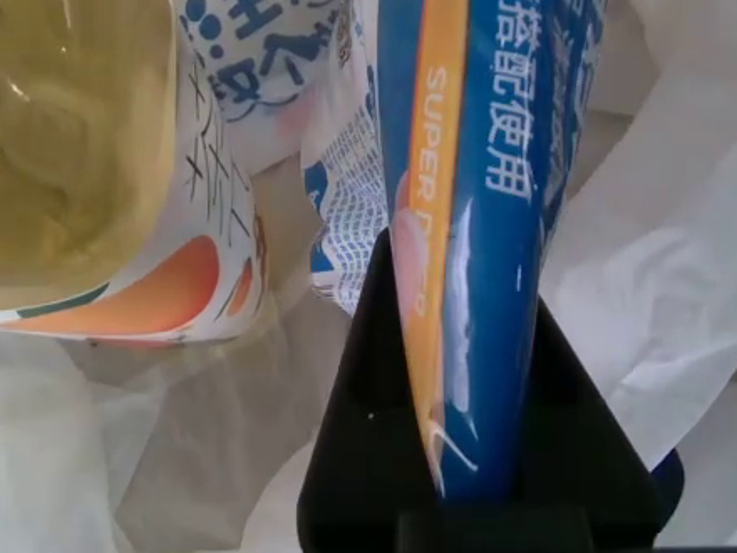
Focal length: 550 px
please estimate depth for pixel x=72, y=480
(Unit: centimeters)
17.8 centimeters

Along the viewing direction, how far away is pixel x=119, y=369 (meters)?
0.183 meters

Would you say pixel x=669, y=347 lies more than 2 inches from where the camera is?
yes

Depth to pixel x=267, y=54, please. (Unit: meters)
0.201 meters

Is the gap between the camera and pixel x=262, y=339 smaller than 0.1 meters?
no

